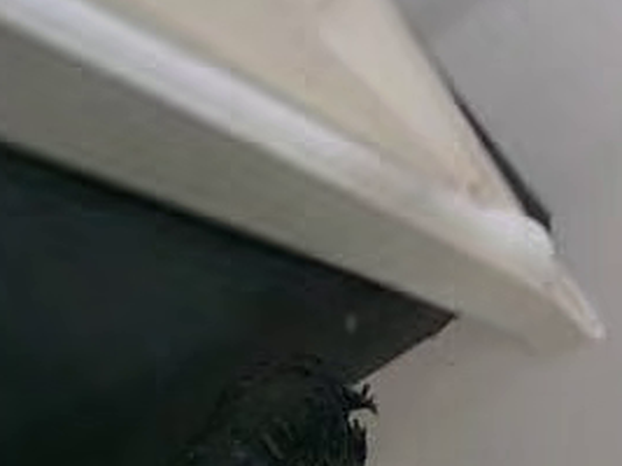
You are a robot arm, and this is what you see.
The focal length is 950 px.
Could you estimate how far the spot at [269, 273] is from the camera? In inches, please. 13.4
How far is the spot at [283, 411] to the spot at [250, 427]? In inches, please. 0.2
distance from camera to the spot at [283, 411]? In inches, please. 3.3
the spot at [348, 294] further from lens than the spot at [315, 429] Yes.
Not the pixel distance, the real one: how far is the spot at [348, 294] from the spot at [269, 273]? In inches, please. 2.3
